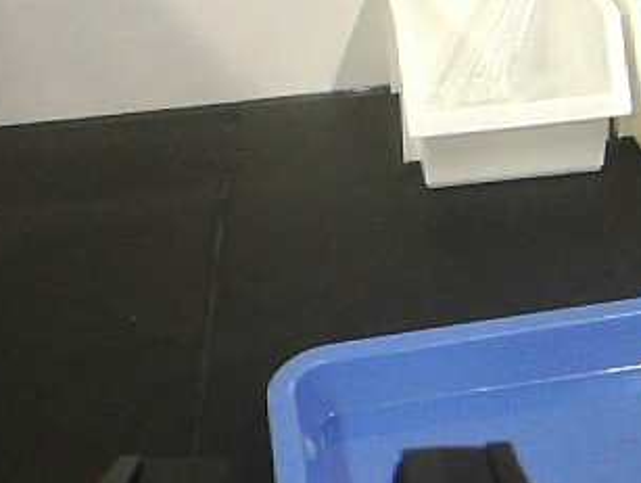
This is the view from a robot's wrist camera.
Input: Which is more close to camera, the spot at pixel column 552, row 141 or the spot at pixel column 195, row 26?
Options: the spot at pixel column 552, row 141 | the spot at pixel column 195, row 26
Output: the spot at pixel column 552, row 141
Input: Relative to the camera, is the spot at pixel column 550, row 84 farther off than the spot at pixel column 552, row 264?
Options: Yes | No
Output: Yes
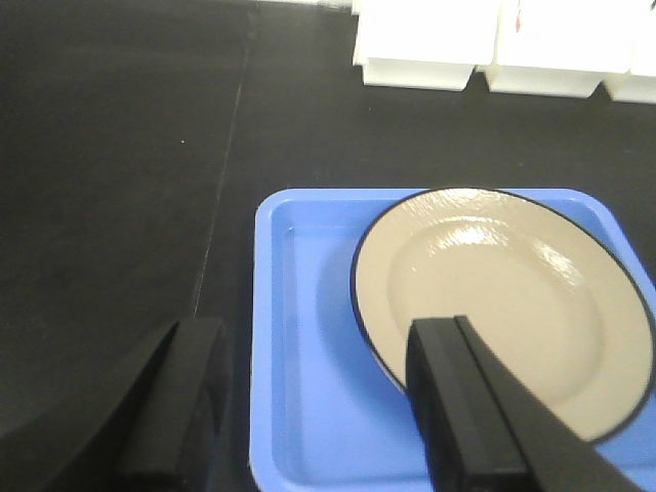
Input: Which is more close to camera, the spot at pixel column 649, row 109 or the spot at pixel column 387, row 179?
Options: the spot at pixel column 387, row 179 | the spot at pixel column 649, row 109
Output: the spot at pixel column 387, row 179
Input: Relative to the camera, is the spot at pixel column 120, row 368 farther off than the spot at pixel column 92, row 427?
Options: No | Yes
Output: Yes
